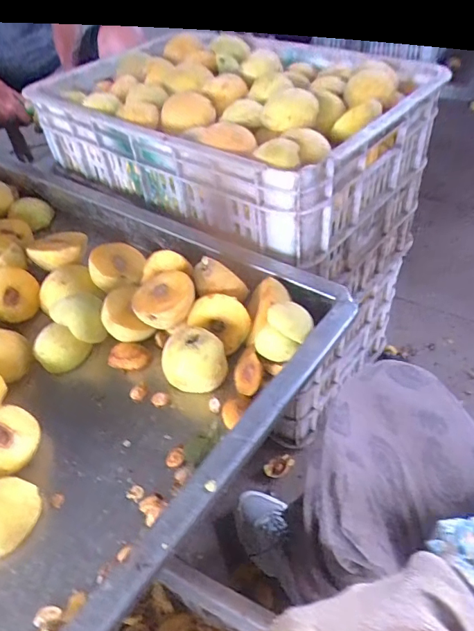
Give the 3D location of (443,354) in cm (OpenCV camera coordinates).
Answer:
(42.4, 8.1, 97.8)

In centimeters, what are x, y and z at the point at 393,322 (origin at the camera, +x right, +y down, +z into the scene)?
(33.8, 1.4, 102.8)

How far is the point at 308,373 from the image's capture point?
1.350 feet

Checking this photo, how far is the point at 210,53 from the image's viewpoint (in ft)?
2.38

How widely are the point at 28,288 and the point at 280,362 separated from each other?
0.32m

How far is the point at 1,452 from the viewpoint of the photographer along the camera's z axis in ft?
1.32

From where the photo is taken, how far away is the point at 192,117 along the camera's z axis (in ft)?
2.00

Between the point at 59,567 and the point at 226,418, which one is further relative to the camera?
the point at 226,418

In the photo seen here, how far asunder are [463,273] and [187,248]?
34.67 inches

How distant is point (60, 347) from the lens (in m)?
0.50

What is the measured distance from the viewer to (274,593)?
69.2cm

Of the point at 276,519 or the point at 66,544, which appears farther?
the point at 276,519

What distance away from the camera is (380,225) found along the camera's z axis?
0.68 meters

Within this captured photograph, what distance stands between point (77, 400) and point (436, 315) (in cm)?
84.5

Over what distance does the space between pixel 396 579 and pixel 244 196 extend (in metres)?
0.38

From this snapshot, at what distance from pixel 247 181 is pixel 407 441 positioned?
11.53 inches

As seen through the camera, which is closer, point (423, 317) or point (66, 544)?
point (66, 544)

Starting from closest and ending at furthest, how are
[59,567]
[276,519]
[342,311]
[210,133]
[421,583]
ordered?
[421,583], [59,567], [342,311], [210,133], [276,519]

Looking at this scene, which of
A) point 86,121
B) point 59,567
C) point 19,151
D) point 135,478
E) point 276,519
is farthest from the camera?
point 19,151

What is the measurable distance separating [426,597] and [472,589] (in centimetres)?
2.5

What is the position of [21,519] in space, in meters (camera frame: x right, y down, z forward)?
(-0.171, 0.162, 0.376)

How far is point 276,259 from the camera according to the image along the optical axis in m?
0.53

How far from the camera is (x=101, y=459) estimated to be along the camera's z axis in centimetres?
42.5
